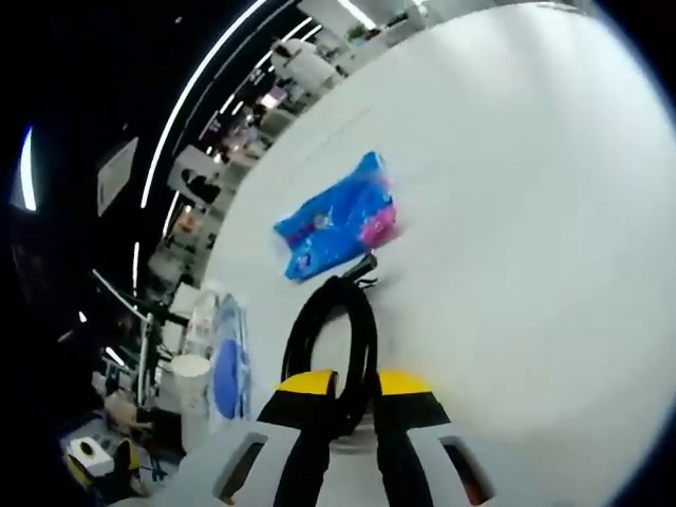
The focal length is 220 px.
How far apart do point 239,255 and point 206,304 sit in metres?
0.134

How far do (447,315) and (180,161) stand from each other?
5373mm

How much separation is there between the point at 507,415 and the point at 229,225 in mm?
818

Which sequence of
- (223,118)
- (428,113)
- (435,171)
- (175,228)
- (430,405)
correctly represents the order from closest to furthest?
1. (430,405)
2. (435,171)
3. (428,113)
4. (223,118)
5. (175,228)

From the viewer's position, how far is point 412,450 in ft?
0.162

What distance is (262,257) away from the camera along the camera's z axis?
0.317 m

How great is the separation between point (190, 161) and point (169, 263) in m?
2.272

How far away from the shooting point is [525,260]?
0.087m

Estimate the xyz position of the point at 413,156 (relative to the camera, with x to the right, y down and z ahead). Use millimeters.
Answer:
(58, -96, 181)

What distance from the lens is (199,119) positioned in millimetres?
3262

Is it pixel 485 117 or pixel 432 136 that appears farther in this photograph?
pixel 432 136

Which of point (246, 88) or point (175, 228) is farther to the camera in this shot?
point (175, 228)

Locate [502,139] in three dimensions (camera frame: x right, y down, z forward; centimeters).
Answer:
(11.5, -9.2, 11.9)

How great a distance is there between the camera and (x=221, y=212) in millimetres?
3411

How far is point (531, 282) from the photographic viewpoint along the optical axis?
81 mm

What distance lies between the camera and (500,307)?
0.291 ft

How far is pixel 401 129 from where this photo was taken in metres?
0.214

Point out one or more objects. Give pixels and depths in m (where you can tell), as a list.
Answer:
- wipes pack [225,365]: 0.239 m
- black cable coil [341,317]
- white cup [191,378]: 0.224 m
- white table [528,232]: 0.090 m
